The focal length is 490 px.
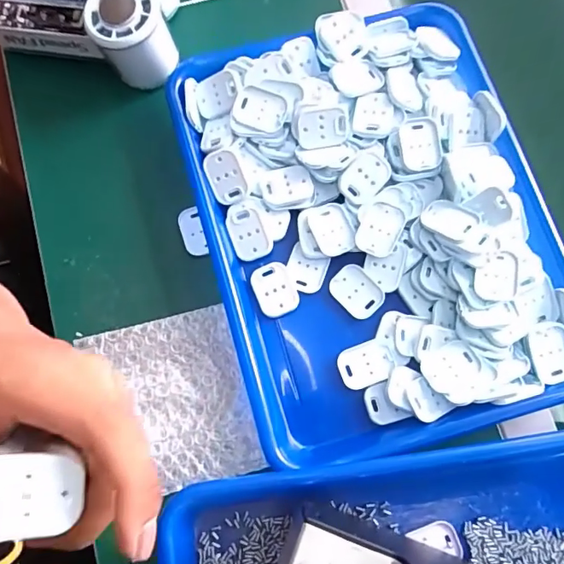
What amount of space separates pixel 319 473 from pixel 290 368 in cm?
8.1

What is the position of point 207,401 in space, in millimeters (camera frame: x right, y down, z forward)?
(-55, 88, 360)

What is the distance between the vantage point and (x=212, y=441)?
0.347 meters

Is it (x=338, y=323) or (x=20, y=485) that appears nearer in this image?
(x=20, y=485)

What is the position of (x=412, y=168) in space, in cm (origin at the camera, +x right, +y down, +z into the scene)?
(9.9, -8.6, 37.1)

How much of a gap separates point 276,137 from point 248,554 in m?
0.301

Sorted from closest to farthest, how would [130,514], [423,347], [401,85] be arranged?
[130,514], [423,347], [401,85]

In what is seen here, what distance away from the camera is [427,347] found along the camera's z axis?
346mm

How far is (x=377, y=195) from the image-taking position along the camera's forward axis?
0.370 m

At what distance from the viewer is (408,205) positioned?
36.8 cm

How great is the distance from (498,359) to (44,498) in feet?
0.948

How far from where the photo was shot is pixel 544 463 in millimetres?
333

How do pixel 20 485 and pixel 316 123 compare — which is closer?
pixel 20 485

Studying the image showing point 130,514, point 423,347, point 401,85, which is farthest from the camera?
point 401,85

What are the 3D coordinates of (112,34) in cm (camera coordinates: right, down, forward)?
(-12.5, -18.3, 37.5)

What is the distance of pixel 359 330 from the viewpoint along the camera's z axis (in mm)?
363

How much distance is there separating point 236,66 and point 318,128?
8.5 centimetres

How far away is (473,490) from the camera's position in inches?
13.07

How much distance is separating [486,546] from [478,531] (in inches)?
0.42

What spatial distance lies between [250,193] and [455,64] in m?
0.197

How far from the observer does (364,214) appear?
372mm

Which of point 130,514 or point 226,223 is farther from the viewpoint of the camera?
point 226,223

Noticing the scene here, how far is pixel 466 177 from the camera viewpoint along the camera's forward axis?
1.203 ft
